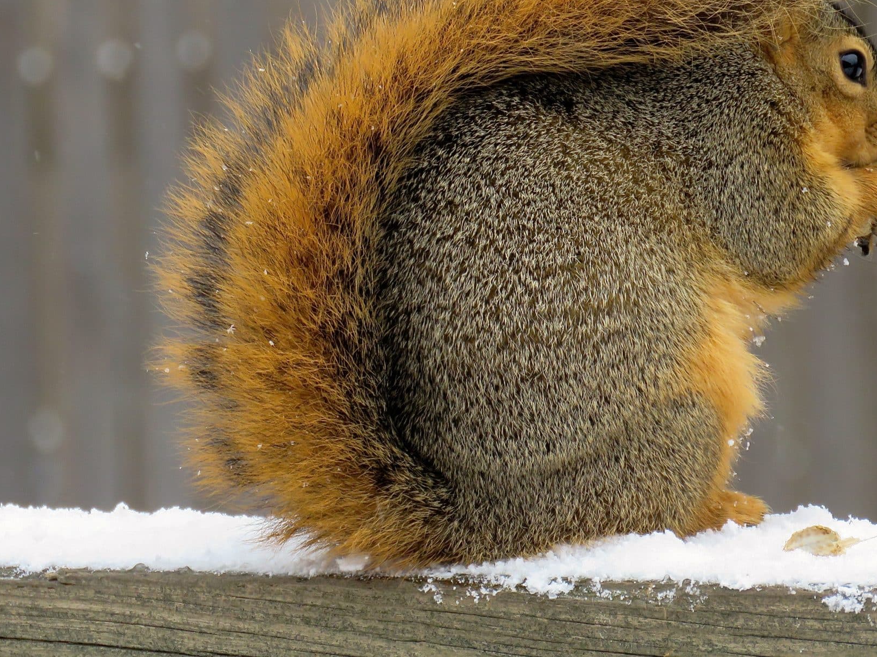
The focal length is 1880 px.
Which is farther from the spot the photo was taken from, the spot at (648,304) or the spot at (802,97)?
The spot at (802,97).
Let me know the depth of the nut piece on snow. Roughly is fine.
622 millimeters.
Give me the direct distance from the fox squirrel at (537,213) to the nut piece on snow at (818,542). Roughly is fine.
144 millimeters.
the depth at the spot at (713,245)? Roughly is fine.
658 millimeters.
